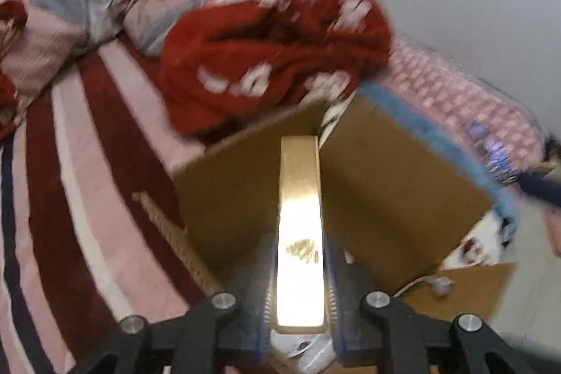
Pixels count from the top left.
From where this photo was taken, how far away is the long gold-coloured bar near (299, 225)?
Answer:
The depth is 116 millimetres.
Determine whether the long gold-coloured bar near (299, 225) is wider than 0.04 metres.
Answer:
No
